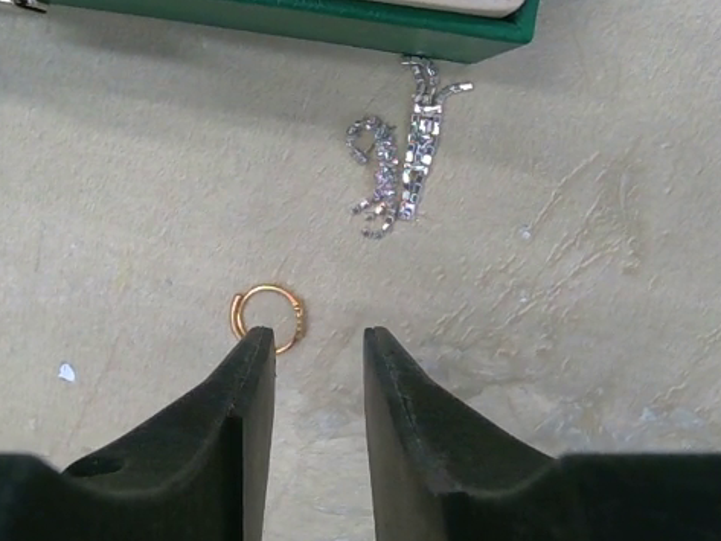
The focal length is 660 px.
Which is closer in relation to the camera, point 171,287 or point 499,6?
point 499,6

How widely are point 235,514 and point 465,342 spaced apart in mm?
124

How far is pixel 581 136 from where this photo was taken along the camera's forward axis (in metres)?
0.187

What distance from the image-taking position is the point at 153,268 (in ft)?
0.631

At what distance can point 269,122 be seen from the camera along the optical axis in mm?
184

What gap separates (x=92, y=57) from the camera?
0.178m

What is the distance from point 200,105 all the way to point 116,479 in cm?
13.5

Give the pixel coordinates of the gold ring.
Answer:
(269,319)

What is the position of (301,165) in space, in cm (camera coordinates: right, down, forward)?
(-1.7, -3.0, 18.6)

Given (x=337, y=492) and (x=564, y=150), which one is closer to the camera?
(x=564, y=150)

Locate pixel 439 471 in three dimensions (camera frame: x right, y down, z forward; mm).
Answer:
(8, 21, 71)

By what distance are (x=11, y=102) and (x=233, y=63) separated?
0.210ft

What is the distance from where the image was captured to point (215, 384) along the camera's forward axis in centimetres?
10.6

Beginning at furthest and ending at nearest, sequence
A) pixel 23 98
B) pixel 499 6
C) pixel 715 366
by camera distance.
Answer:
1. pixel 715 366
2. pixel 23 98
3. pixel 499 6

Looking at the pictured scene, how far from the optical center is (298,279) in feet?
0.637

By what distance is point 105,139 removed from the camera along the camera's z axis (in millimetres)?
183

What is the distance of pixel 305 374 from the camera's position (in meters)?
0.201

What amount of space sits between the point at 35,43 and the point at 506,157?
13.4cm
